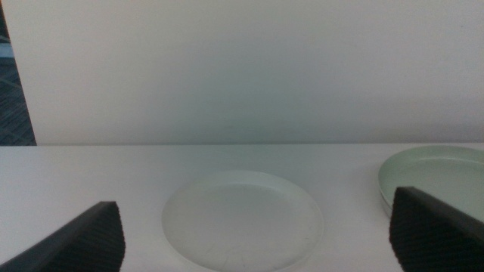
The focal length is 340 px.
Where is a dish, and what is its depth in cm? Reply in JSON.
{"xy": [243, 218], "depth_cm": 41.1}
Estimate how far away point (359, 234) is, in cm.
39.6
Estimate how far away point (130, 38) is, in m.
0.558
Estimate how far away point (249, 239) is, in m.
0.379
